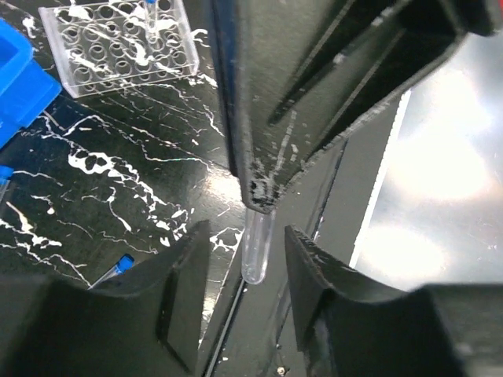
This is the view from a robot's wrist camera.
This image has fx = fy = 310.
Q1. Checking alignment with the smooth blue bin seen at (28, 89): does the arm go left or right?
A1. Left

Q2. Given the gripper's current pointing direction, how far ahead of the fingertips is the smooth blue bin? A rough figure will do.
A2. Approx. 16 cm

